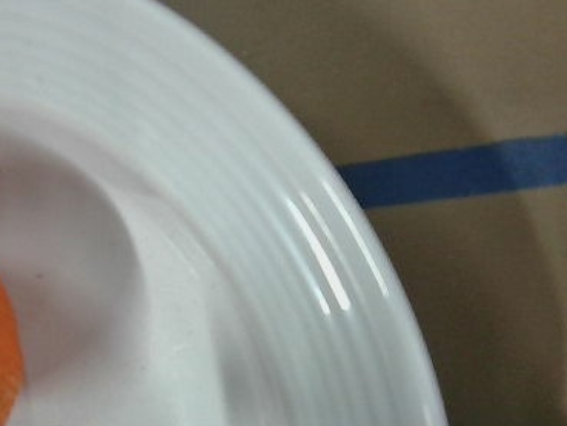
Could you estimate how far the surface at x=504, y=383 is from the camera? Round it.
6 inches
What's farther from the viewpoint: the surface at x=40, y=272 or the surface at x=303, y=386?
The surface at x=40, y=272
What is the depth value of the surface at x=152, y=100? Round it.
5 inches
Where along the depth axis is the surface at x=368, y=288, counting from the camera? Round it.
5 inches
The surface at x=303, y=386 is how far from the surface at x=40, y=272? Round it.
3 inches
